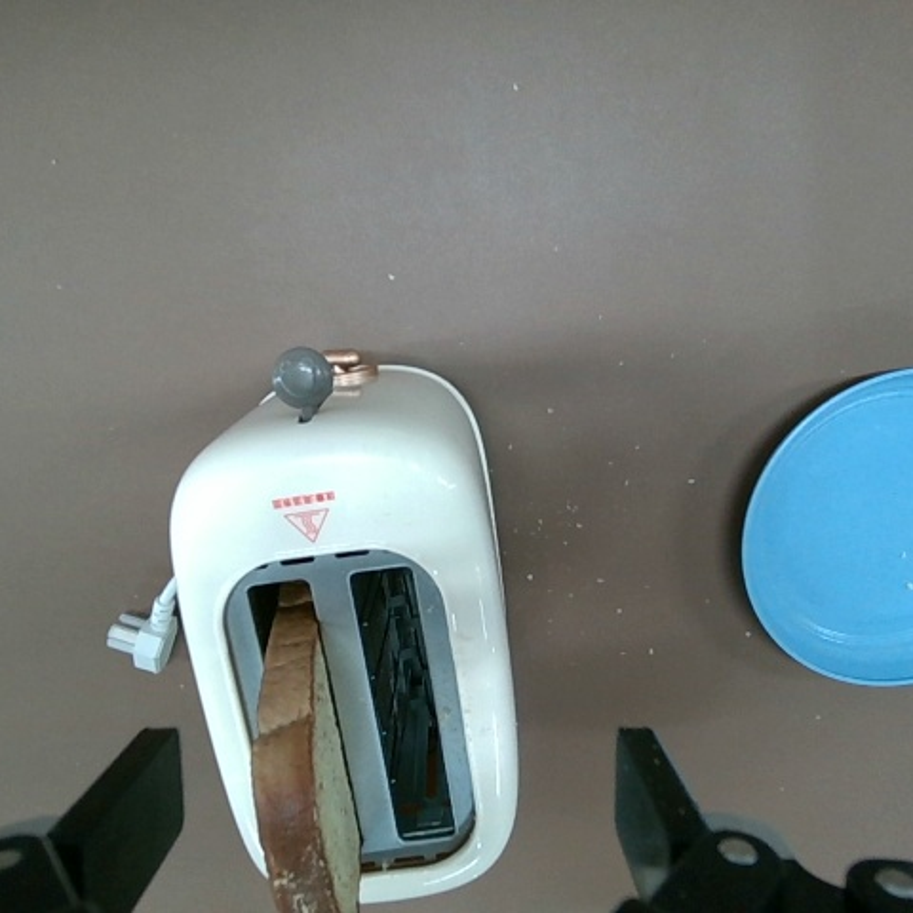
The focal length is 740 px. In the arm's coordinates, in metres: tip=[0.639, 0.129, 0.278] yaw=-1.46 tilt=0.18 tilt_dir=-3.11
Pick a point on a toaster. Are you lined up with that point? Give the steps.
Toaster: pixel (404, 495)
Going straight down, the gripper lands at: (424, 539)
Gap right in the image ≈ -0.008 m
Gap up in the image ≈ 0.018 m
Image right, in the arm's axes = (cos(yaw), sin(yaw)) = (cos(-1.46), sin(-1.46)) = (0.111, -0.994)
Image up, in the arm's axes = (-sin(yaw), cos(yaw)) = (0.994, 0.111)
Move = gap right × image right + gap up × image up = -0.008 × (0.111, -0.994) + 0.018 × (0.994, 0.111) = (0.017, 0.010) m
New position = tip + move = (0.639, 0.129) + (0.017, 0.010) = (0.656, 0.139) m
Length of the move = √(0.017² + 0.010²) = 0.01972 m
Lined up (within 0.02 m)? 0.01972 < 0.02, so yes
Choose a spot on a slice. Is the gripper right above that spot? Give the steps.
Slice: pixel (303, 761)
Going straight down, the gripper lands at: (424, 539)
Gap right in the image ≈ -0.039 m
Gap up in the image ≈ -0.055 m
Image right, in the arm's axes = (cos(yaw), sin(yaw)) = (cos(-1.46), sin(-1.46)) = (0.111, -0.994)
Image up, in the arm's axes = (-sin(yaw), cos(yaw)) = (0.994, 0.111)
Move = gap right × image right + gap up × image up = -0.039 × (0.111, -0.994) + (-0.055) × (0.994, 0.111) = (-0.059, 0.033) m
New position = tip + move = (0.639, 0.129) + (-0.059, 0.033) = (0.580, 0.162) m
Length of the move = √((-0.059)² + 0.033²) = 0.068 m
Lined up (within 0.02 m)? 0.068 ≥ 0.02, so no
